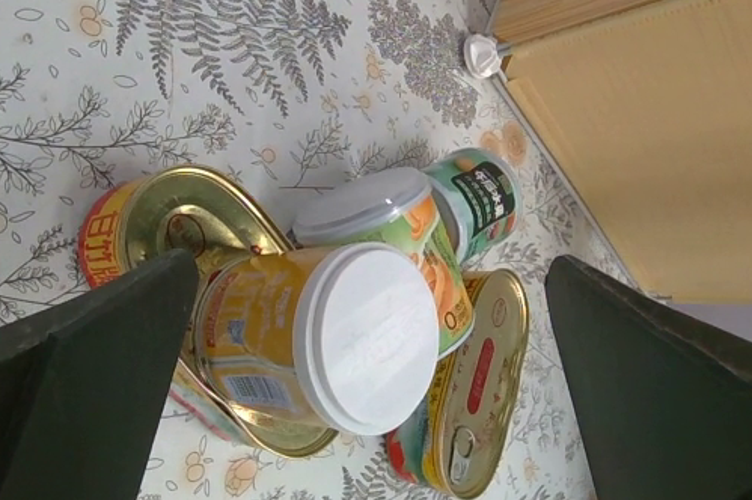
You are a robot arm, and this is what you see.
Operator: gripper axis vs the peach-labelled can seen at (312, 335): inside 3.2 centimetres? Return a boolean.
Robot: False
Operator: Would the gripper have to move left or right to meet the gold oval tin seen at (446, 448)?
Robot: For the gold oval tin seen at (446, 448), it's right.
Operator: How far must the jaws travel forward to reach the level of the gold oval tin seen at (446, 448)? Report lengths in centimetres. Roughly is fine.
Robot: That'd be 2 centimetres.
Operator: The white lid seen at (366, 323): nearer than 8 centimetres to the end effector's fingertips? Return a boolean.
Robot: True
